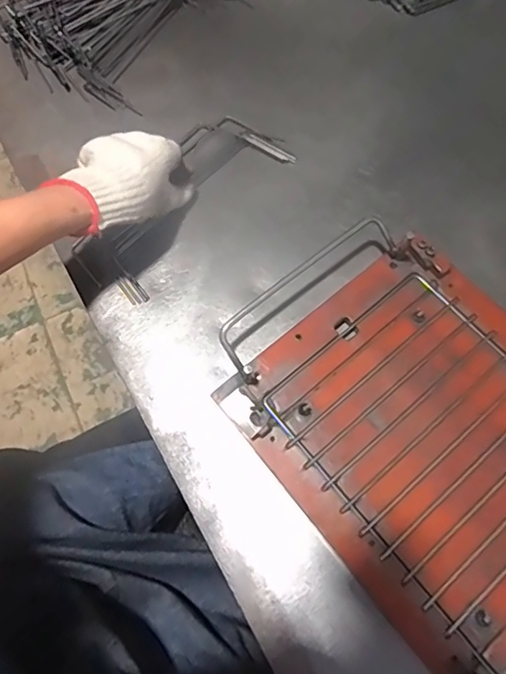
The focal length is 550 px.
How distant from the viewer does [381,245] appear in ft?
1.70

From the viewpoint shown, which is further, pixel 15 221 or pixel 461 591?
pixel 461 591

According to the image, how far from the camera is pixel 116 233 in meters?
0.52

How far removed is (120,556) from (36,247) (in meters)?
0.29

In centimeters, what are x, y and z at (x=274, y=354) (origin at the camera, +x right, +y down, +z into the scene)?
(1.8, 1.3, 47.6)

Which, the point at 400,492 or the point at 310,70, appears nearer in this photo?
the point at 400,492

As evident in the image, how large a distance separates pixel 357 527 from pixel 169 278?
0.26m

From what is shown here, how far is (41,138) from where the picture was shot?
54.6 centimetres

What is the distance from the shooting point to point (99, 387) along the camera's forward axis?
1.18 meters

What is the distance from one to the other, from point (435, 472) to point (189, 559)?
253mm

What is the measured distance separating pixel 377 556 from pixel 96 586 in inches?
9.56

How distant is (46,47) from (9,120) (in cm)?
10.5

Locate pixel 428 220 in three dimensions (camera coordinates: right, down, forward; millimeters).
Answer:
(169, -114, 532)

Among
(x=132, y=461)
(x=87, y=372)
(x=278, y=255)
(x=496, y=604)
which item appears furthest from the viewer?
(x=87, y=372)

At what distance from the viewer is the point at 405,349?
47.9 cm

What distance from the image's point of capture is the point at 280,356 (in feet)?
1.56

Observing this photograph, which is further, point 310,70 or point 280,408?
point 310,70

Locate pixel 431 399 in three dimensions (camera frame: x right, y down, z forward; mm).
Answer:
(144, 49, 466)

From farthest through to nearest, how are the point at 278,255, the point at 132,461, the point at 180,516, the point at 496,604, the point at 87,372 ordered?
the point at 87,372, the point at 180,516, the point at 132,461, the point at 278,255, the point at 496,604

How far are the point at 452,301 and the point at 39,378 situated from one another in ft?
3.08

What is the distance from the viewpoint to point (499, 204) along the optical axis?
0.54 metres

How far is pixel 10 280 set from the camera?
48.52 inches

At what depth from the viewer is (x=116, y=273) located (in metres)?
0.51
